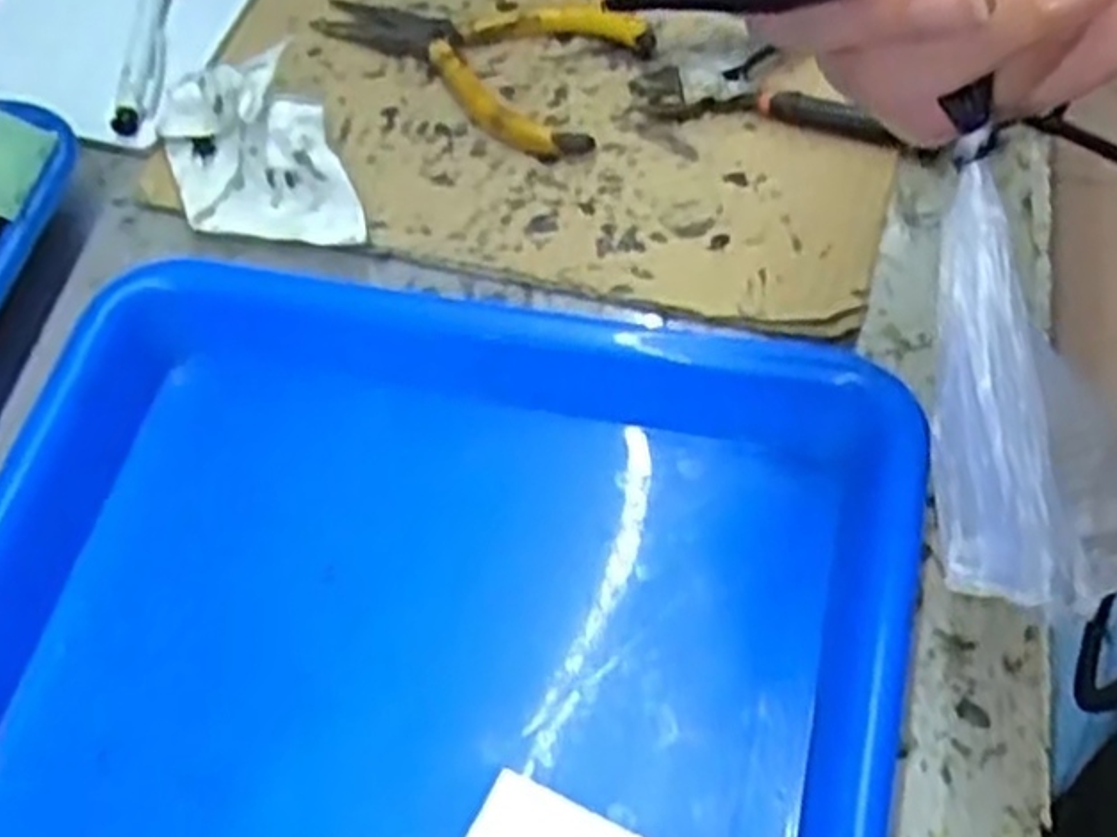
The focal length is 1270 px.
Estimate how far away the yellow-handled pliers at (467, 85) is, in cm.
45.5
